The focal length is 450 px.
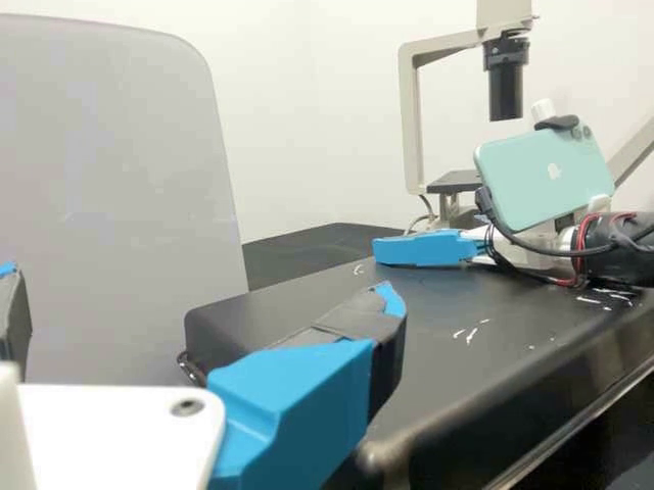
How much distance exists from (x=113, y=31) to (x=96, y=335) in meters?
0.24

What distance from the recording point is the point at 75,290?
35.6 cm

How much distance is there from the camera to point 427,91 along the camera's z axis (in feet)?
3.97

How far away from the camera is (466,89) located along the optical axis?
113.6cm

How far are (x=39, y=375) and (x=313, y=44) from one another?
1338mm

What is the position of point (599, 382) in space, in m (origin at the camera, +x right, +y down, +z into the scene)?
(0.160, 0.079, 0.270)

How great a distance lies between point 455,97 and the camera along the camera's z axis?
1.16m

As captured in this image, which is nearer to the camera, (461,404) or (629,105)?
(461,404)

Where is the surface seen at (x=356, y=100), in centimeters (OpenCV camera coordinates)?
(9.5, -44.0, 137.5)

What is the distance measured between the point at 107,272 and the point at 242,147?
1.01 m

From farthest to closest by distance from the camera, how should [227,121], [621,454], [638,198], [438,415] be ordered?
[227,121] > [638,198] > [621,454] > [438,415]

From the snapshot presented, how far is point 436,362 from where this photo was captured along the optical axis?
0.827 ft

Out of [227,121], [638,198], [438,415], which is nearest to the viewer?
[438,415]

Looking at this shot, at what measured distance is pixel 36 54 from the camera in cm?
33.1

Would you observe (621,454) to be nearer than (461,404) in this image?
No

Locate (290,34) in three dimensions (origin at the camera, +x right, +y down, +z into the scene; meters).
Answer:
(-0.103, -0.647, 1.401)

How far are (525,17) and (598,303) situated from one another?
1.408ft

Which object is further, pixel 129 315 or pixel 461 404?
pixel 129 315

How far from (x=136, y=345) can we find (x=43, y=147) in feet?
0.56

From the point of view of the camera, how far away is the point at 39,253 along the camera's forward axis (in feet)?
1.11

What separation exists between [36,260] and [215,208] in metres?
0.15

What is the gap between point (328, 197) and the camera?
1549mm

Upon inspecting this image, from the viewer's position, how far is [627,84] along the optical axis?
34.83 inches
